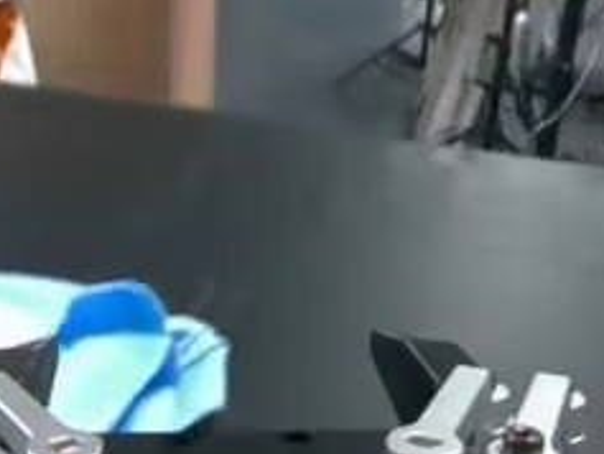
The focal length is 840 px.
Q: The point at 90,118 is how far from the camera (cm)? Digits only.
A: 58
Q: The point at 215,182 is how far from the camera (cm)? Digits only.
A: 50
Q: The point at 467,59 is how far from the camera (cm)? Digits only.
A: 254
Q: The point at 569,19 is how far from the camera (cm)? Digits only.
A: 214
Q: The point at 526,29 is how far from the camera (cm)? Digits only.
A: 245
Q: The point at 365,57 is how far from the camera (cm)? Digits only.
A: 383
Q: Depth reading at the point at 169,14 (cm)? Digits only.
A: 199
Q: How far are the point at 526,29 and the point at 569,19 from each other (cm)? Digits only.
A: 32
